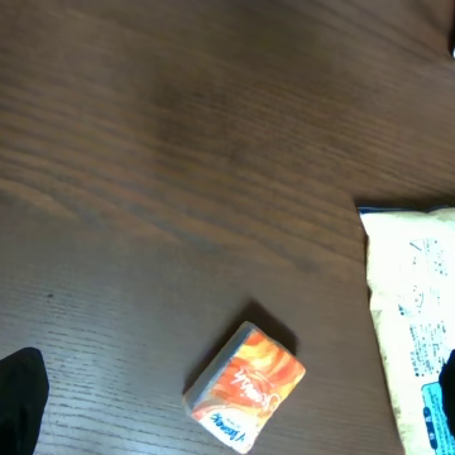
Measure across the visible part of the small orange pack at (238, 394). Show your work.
Actual size ≈ 7.4 cm
Edges: (209, 431), (278, 344)
Size in pixels = √((278 − 209)² + (431 − 344)²) = 111 px
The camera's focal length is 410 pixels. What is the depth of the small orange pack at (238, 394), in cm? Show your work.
Depth = focal length × actual size / size in pixels = 410 × 7.4 / 111 = 27.3 cm
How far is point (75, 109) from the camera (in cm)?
28.4
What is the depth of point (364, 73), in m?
0.326
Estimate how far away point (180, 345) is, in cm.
29.7
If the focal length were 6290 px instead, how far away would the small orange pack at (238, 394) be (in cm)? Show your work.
Depth = focal length × actual size / size in pixels = 6290 × 7.4 / 111 = 419.3 cm
